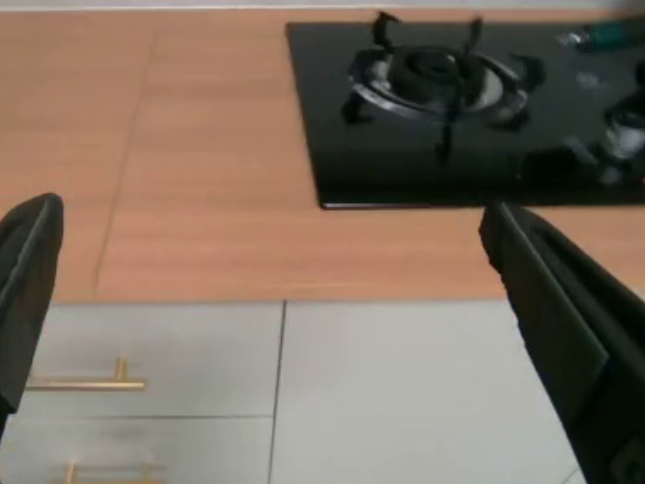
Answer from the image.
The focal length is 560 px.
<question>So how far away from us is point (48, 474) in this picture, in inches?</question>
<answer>From where the picture was taken, point (48, 474) is about 27.5 in away.</answer>
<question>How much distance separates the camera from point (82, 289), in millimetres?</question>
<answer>From the viewpoint of this photo, point (82, 289) is 422 mm away.</answer>
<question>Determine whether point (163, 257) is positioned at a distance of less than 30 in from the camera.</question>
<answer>Yep.</answer>
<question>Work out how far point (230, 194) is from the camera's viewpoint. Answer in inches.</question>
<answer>Along the camera's viewing axis, point (230, 194) is 20.6 in out.</answer>
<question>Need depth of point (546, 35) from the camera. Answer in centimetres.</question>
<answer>In this image, the depth of point (546, 35) is roughly 85.9 cm.</answer>
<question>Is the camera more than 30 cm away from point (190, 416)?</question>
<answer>Yep.</answer>
